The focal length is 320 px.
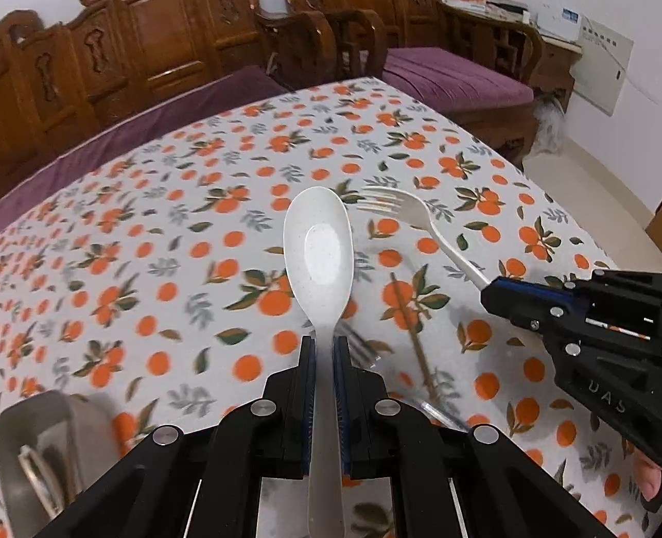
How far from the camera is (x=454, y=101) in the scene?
2.303 ft

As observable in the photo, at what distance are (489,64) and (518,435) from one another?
50.12 inches

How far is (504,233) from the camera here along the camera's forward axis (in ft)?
0.929

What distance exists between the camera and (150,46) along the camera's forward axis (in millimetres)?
739

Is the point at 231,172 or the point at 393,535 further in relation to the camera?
the point at 231,172

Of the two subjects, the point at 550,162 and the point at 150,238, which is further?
the point at 550,162

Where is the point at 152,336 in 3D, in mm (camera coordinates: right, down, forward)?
(-151, 58, 234)

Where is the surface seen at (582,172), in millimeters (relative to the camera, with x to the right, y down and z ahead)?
(1264, -478, 1157)

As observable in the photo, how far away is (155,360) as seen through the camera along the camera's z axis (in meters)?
0.221

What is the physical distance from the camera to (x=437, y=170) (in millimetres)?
346

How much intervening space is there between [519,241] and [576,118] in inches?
59.28

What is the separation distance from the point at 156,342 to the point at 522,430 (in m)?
0.293

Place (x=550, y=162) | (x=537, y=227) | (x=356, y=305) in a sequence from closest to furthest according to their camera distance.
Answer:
1. (x=356, y=305)
2. (x=537, y=227)
3. (x=550, y=162)

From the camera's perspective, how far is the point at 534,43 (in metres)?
0.693

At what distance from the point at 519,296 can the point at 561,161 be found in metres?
1.599

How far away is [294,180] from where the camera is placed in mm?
345

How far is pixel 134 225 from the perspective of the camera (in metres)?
0.321
